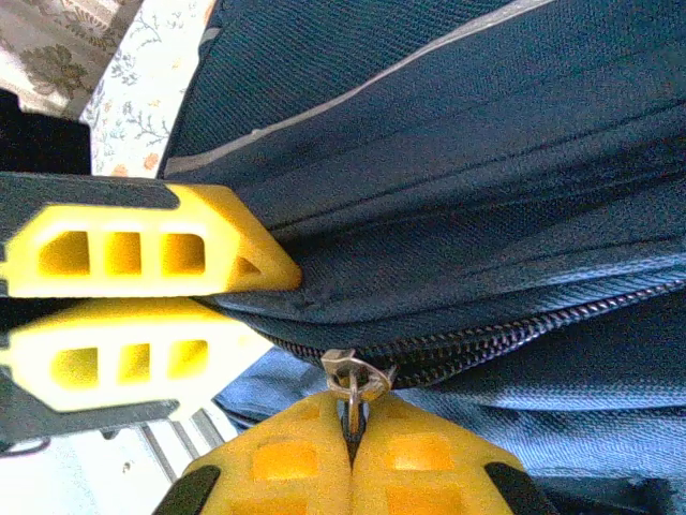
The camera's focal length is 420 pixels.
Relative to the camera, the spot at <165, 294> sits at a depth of 10 cm.
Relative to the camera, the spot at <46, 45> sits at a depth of 51 cm.
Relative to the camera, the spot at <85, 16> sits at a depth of 52 cm.
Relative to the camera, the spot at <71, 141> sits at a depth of 13 cm.
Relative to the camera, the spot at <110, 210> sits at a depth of 9 cm.
